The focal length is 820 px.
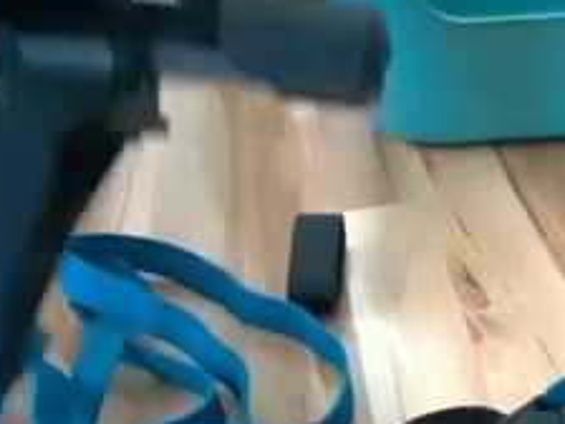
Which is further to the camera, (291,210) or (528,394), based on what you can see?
(291,210)

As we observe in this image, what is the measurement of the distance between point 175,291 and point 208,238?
1.62 inches

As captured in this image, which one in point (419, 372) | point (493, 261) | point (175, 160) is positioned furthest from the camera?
point (175, 160)

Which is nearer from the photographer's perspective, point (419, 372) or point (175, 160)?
point (419, 372)

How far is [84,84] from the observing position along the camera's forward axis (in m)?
0.179

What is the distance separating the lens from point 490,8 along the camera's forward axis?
544mm

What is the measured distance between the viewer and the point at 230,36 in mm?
172

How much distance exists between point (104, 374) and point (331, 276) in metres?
0.094

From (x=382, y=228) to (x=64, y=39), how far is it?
0.748 feet

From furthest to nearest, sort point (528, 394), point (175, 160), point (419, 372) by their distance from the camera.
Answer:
point (175, 160) → point (419, 372) → point (528, 394)

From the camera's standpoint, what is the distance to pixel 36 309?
0.695 ft

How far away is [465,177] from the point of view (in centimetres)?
41.0

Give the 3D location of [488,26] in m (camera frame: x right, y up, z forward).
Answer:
(0.094, 0.086, 0.378)

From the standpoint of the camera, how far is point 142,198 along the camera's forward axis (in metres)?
0.446

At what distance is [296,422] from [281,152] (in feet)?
0.638

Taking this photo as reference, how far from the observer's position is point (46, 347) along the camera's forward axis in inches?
14.23

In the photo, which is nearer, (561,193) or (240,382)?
(240,382)

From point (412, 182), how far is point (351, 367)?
130 millimetres

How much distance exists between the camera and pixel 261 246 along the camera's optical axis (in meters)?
0.393

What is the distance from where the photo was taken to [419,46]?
1.298ft

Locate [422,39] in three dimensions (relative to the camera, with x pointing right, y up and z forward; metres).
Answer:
(0.066, 0.081, 0.391)

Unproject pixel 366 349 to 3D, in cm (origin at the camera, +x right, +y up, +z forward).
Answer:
(3.3, -5.4, 32.3)

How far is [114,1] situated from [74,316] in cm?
21.0
